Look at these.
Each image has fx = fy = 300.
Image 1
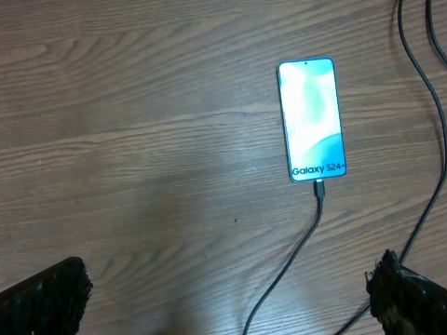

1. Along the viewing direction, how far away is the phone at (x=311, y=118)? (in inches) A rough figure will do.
15 in.
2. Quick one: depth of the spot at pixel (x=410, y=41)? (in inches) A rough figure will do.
16 in.
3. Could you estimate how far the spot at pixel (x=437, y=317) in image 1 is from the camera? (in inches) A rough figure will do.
3 in.
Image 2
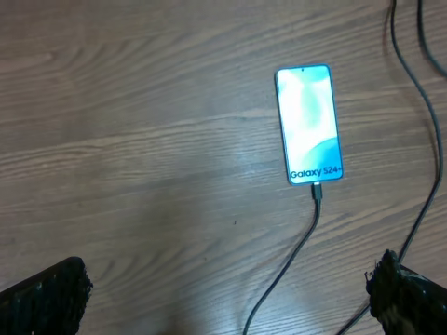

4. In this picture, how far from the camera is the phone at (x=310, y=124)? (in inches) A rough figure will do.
16 in.
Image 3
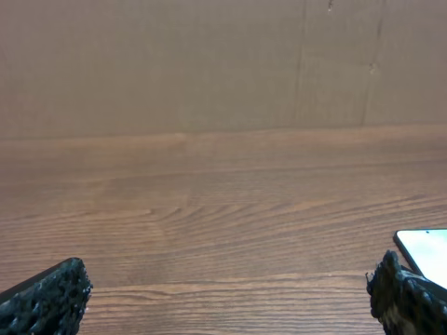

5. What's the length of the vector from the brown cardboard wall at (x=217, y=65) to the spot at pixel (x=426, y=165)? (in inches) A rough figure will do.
16 in.
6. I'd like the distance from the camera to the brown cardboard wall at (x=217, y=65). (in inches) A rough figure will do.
22 in.
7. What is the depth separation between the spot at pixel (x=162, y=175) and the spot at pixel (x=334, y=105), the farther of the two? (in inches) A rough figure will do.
5 in.
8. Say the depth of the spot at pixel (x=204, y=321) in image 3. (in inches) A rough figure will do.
10 in.
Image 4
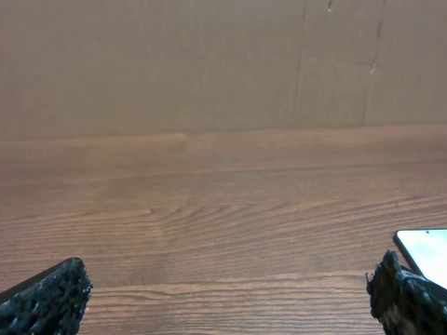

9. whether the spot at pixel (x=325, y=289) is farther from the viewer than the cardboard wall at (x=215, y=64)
No.
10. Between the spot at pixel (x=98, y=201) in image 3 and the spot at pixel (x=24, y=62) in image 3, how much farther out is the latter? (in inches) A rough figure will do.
5 in.
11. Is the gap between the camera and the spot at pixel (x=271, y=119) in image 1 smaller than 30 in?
Yes.
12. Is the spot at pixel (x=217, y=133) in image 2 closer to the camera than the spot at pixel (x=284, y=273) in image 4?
No.
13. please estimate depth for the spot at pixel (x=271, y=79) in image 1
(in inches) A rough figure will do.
16 in.
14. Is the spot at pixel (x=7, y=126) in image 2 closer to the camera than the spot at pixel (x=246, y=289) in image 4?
No.
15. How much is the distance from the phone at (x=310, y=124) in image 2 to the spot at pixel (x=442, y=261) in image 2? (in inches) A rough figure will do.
11 in.
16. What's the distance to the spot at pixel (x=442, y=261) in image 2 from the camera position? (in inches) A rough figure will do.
16 in.
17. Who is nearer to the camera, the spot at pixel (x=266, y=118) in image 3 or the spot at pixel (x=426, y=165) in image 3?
The spot at pixel (x=426, y=165) in image 3.
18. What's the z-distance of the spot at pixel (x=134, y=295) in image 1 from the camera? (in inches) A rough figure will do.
16 in.
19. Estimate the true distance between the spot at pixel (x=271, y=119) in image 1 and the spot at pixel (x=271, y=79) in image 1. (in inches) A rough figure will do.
2 in.
